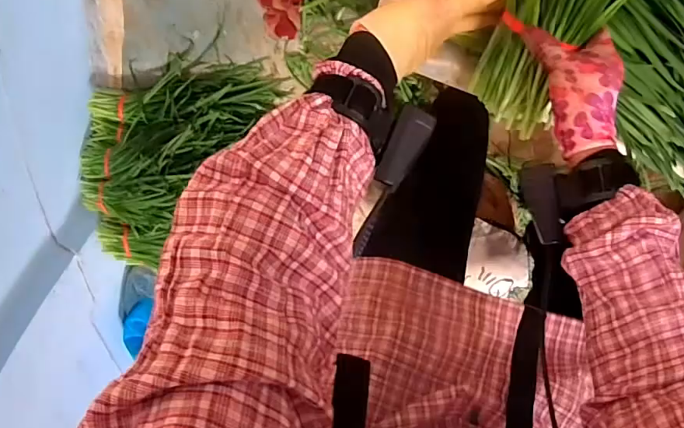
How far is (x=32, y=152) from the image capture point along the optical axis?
3.036 feet

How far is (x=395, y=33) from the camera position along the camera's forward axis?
363 mm

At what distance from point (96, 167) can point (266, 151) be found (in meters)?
0.983

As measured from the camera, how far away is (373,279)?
1.666 ft

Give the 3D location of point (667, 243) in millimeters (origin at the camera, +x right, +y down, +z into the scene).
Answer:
(260, 35, 327)

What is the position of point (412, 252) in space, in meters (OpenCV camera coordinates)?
(0.090, 0.050, 0.616)

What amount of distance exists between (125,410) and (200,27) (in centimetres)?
87.5

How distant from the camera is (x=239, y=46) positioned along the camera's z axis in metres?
0.929

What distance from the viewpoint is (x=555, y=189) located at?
379 millimetres

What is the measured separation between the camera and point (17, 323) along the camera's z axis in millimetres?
978

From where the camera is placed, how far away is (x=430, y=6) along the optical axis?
35.8 cm

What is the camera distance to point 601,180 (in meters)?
0.341

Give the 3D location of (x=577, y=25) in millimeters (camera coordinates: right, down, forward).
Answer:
(206, -163, 364)

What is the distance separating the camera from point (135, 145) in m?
1.052
